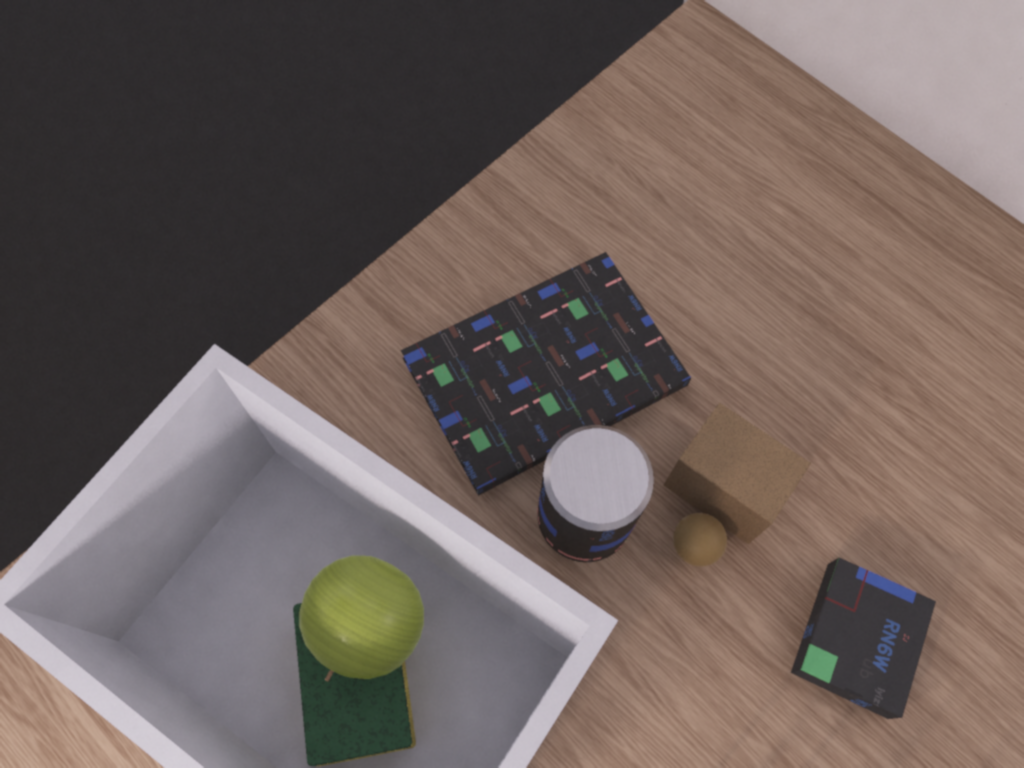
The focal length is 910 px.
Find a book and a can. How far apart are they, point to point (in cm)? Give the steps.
Book: pixel (543, 370), depth ≈ 73.6 cm
Can: pixel (593, 492), depth ≈ 60.0 cm
Gap in the image plane ≈ 8.8 cm
Depth gap = 73.6 - 60.0 = 13.6 cm
Total distance = √(gap in the image plane² + depth gap²) = √(8.8² + 13.6²) = 16.2 cm
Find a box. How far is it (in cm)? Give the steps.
Position in the image: (864, 638)
Opposite edges: (845, 698), (885, 579)
Size in the image = √((885 - 845)² + (698 - 579)²) = 126 px
Real size ≈ 9.1 cm
Depth = focal length × real size / size in the image = 910 × 9.1 / 126 = 65.7 cm
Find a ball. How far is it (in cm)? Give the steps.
Position in the image: (700, 539)
Opposite edges: (673, 540), (726, 540)
Size in the image = 726 - 673 = 53 px
Real size ≈ 3.8 cm
Depth = focal length × real size / size in the image = 910 × 3.8 / 53 = 65.2 cm
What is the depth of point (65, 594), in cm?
55.9
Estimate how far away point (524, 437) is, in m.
0.713
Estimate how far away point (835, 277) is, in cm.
79.2
